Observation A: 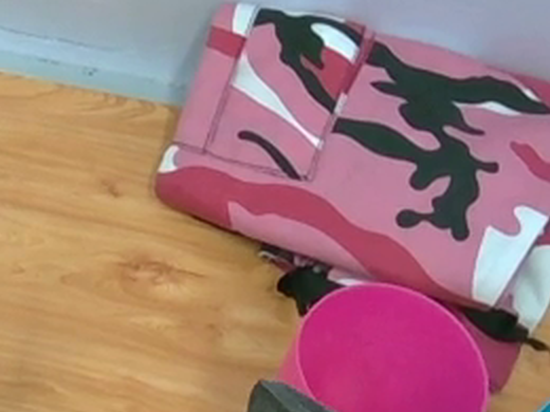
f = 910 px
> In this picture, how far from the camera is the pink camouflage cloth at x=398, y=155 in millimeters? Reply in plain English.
It's 619mm away.
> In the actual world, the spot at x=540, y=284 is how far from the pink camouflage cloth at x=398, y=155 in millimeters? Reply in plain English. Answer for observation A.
Best guess: 119mm.
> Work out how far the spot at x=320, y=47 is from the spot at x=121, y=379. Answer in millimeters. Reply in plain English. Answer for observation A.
I get 258mm.
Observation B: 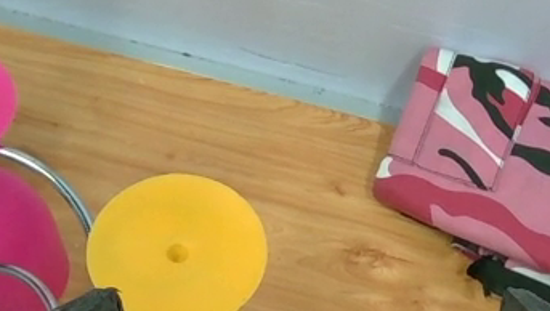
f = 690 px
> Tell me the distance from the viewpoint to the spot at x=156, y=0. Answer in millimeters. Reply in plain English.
Estimated at 667mm.
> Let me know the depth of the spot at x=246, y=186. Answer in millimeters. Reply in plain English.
About 607mm.
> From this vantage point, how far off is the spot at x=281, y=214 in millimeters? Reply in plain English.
About 595mm.
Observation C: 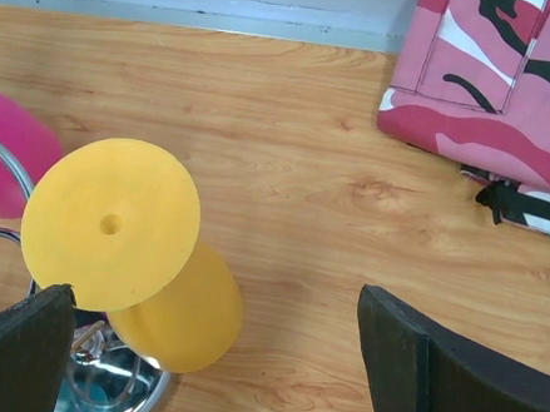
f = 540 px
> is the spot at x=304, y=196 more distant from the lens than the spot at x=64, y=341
Yes.
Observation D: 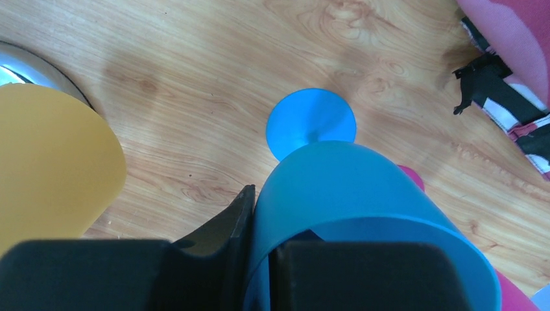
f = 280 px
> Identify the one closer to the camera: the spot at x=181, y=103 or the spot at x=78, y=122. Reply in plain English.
Going with the spot at x=78, y=122.
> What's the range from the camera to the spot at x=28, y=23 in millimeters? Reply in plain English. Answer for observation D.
Close to 197mm.
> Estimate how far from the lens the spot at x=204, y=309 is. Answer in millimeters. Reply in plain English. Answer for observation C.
Approximately 293mm.
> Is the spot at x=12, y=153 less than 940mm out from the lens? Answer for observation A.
Yes.
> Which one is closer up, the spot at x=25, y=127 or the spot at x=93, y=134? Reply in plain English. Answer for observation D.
The spot at x=25, y=127 is closest.
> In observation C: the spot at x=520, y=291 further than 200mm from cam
Yes.
